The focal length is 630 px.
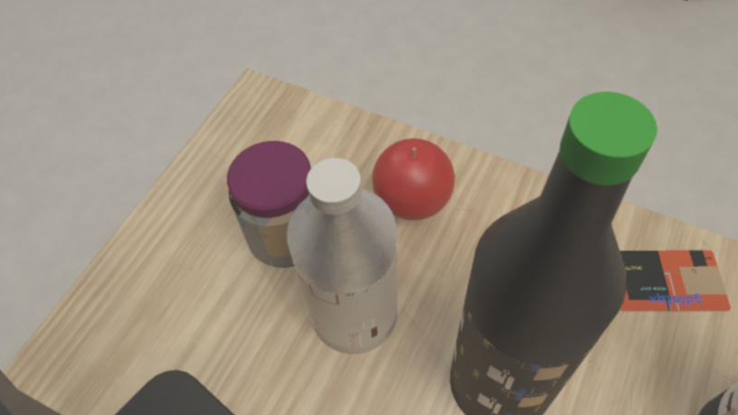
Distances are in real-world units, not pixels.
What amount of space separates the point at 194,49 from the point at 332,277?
1.770 metres

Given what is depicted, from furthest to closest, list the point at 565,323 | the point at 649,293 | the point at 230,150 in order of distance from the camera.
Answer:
the point at 230,150 > the point at 649,293 > the point at 565,323

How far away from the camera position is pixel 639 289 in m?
0.513

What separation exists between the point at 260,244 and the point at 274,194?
0.189 feet

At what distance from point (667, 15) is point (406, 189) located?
181.6 cm

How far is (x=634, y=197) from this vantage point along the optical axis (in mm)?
1628

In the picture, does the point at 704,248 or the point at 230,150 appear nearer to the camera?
the point at 704,248

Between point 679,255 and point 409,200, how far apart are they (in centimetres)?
22.9

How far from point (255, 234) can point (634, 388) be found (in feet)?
1.004

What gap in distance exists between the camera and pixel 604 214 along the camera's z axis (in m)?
0.250

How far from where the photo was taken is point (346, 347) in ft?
1.587

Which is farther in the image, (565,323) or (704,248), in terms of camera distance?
(704,248)

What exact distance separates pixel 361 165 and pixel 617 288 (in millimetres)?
326

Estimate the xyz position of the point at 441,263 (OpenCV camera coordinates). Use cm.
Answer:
(6.1, 4.7, 53.4)

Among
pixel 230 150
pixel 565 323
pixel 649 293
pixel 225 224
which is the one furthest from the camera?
pixel 230 150

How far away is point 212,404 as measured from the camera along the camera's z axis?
469 millimetres

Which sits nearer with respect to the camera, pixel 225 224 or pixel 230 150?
pixel 225 224

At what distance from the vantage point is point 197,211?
0.572 meters

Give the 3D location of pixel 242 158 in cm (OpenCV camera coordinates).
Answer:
(-9.6, -3.7, 48.3)

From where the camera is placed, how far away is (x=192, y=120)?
72.06 inches

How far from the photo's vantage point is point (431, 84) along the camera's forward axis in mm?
1864

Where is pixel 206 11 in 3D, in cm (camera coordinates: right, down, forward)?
(-53.6, -64.6, 207.9)

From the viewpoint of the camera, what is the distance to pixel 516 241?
0.955ft
